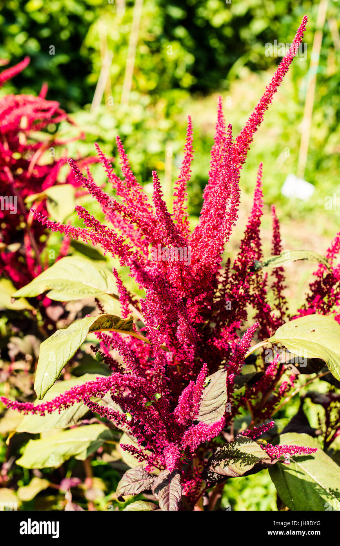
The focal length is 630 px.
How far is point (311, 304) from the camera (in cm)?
94.2
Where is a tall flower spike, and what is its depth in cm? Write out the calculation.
Position in the image: (267, 97)
Opposite edges: (239, 163), (306, 16)
Apparent size = sqrt((306 - 239)^2 + (163 - 16)^2) = 162 px
Actual size: about 20.1 cm
Distance from the camera = focal length * actual size / apparent size = 630 * 20.1 / 162 = 78.2 cm
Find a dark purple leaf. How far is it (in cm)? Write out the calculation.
Position in the image: (213, 398)
Opposite edges: (207, 423), (222, 369)
Apparent size = sqrt((222 - 207)^2 + (423 - 369)^2) = 56 px
Actual size: about 7.1 cm
Distance from the camera = focal length * actual size / apparent size = 630 * 7.1 / 56 = 79.9 cm
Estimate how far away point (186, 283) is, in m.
0.822
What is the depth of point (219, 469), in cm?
82.1
